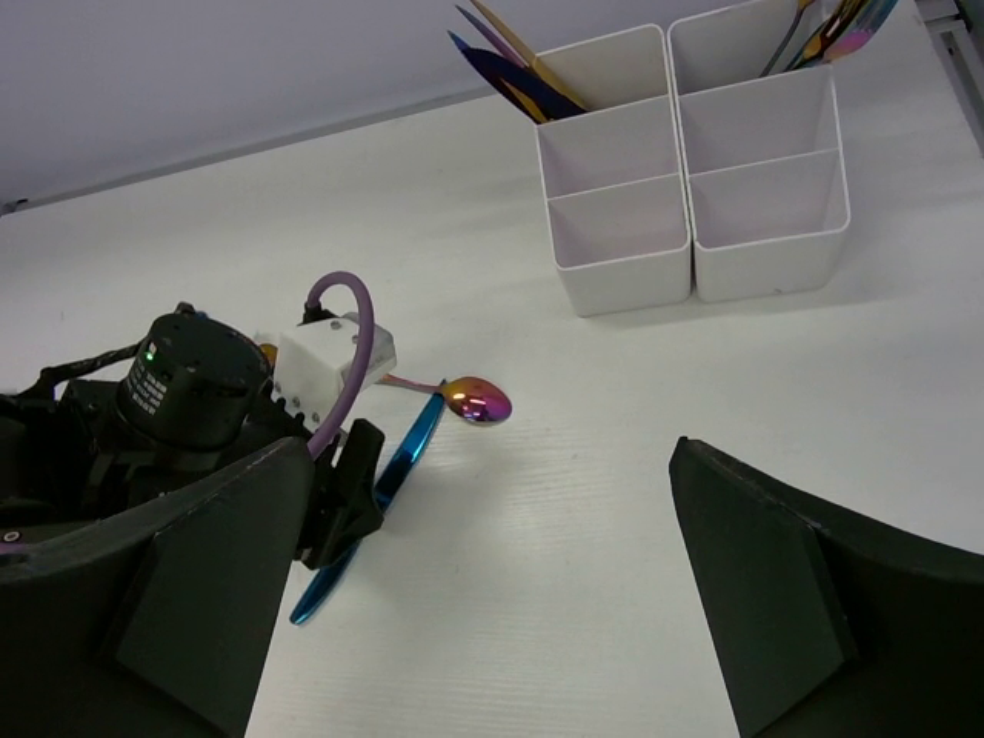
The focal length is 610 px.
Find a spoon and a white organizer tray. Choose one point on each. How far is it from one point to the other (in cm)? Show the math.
Spoon: at (472, 398), depth ≈ 46.8 cm
White organizer tray: at (698, 152), depth ≈ 44.3 cm
Gap in the image plane ≈ 24.7 cm
Depth gap = 46.8 - 44.3 = 2.5 cm
Straight-line distance = sqrt(gap in the image plane^2 + depth gap^2) = sqrt(24.7^2 + 2.5^2) = 24.8 cm
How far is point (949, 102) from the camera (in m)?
0.47
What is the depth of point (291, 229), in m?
0.64
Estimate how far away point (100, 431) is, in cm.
26.8
